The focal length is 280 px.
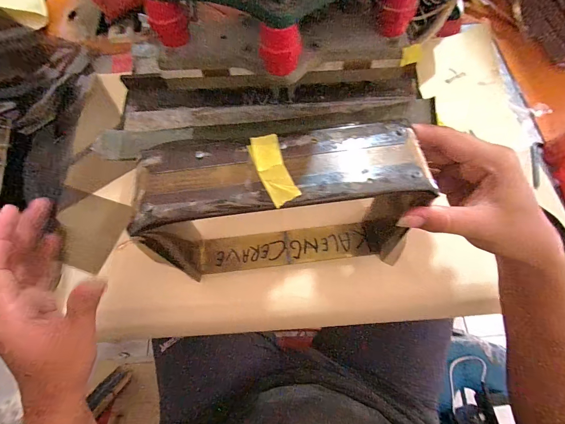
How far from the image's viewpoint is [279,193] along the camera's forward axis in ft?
0.659

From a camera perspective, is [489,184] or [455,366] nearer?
[489,184]

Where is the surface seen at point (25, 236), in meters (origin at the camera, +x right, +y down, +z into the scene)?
(-0.226, 0.022, 0.250)

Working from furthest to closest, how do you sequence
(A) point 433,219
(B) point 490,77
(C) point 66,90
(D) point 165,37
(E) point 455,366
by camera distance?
(E) point 455,366
(C) point 66,90
(B) point 490,77
(D) point 165,37
(A) point 433,219

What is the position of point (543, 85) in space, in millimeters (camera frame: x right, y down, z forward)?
(439, -214, 479)

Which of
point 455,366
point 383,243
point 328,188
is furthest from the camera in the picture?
point 455,366

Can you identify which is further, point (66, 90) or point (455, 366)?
point (455, 366)

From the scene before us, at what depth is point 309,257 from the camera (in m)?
0.358

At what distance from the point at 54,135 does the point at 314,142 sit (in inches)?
19.68

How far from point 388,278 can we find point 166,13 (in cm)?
37.8

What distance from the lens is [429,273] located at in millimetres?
354

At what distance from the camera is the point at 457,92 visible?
452 mm

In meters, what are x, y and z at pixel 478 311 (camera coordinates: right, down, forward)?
(0.235, 0.119, 0.340)

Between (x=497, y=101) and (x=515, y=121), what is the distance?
41 mm

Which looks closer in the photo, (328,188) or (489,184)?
(328,188)

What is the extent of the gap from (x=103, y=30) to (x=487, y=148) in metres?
0.665

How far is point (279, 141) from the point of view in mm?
222

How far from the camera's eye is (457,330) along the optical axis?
0.787 meters

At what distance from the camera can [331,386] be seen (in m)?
0.432

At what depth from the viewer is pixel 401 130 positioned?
223mm

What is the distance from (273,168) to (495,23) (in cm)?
58.6

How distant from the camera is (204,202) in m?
0.203

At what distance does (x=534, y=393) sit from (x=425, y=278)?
0.141m
